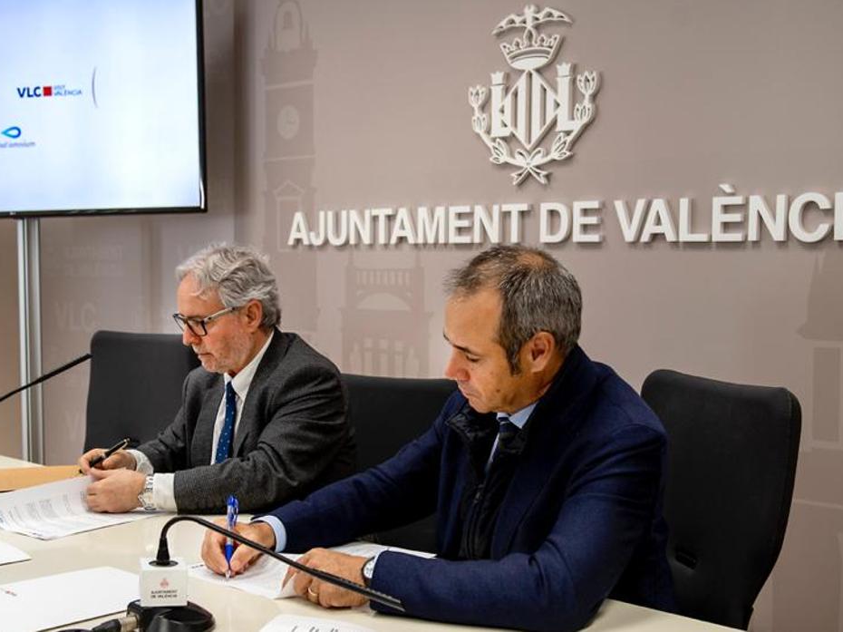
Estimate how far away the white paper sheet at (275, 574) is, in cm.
162.1
